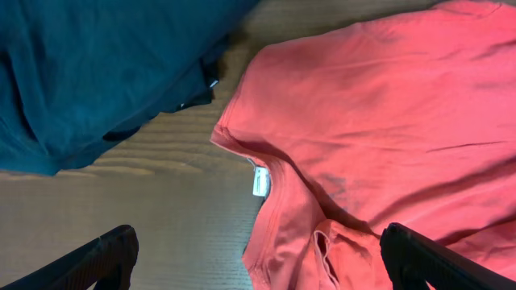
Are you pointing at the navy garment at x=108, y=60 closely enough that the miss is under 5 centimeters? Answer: No
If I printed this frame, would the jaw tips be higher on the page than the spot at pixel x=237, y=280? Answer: Yes
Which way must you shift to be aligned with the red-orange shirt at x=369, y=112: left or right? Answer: right
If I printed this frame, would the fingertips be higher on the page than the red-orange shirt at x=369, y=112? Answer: No
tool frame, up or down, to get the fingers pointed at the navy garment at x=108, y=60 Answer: Up
